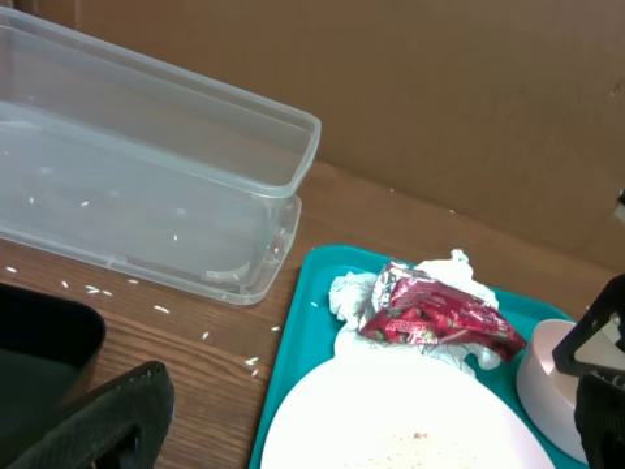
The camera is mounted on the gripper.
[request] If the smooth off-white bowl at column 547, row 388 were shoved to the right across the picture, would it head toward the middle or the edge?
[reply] the edge
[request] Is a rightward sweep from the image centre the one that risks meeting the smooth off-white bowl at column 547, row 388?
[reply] yes
